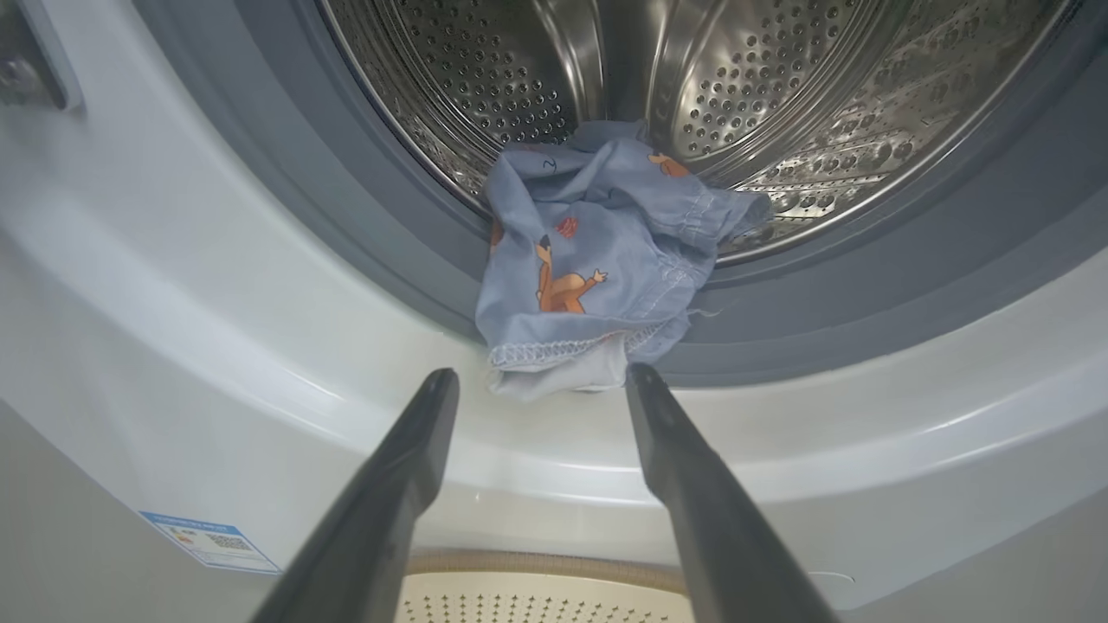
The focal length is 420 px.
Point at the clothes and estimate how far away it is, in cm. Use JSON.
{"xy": [589, 259], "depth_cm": 17.4}
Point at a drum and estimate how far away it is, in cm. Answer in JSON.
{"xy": [778, 87], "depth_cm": 40.6}
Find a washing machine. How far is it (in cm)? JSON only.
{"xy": [216, 285], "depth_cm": 14.7}
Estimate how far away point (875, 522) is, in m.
0.220
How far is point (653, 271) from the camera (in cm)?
18.1
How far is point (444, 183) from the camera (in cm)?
19.2
